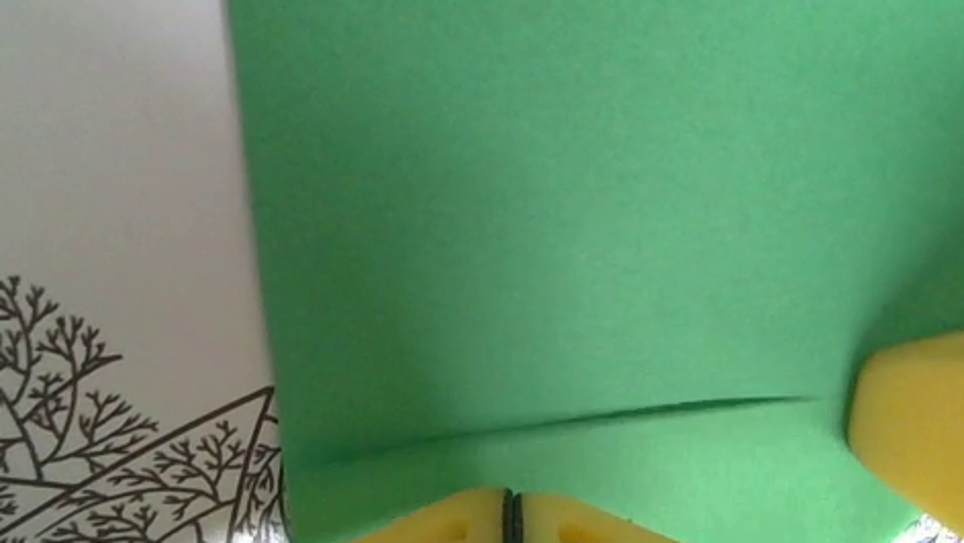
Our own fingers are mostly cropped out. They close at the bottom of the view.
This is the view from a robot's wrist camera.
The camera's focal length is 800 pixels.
### Would the green sheet near (646, 60) remain out ahead of the end effector after it moves 0.092 m forward? Return a boolean.
False

### How far sideways must you move the gripper to be aligned with the green sheet near (646, 60) (meters)? Answer in a sentence.
The TCP must translate sideways to align with the green sheet near (646, 60), by 0.019 m to the right.

### In its own camera frame, must the tool tip rise or drop to point straight at the green sheet near (646, 60)? Answer in a sentence.
To aim directly at the green sheet near (646, 60), the end effector must shift, in its own camera frame, up.

